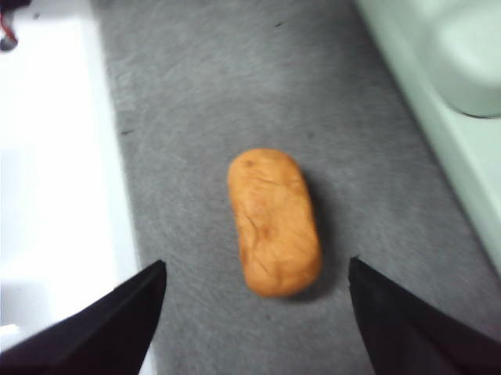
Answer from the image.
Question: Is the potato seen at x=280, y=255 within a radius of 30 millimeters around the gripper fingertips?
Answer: No.

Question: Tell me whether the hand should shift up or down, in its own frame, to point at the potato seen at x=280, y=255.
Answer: Down.

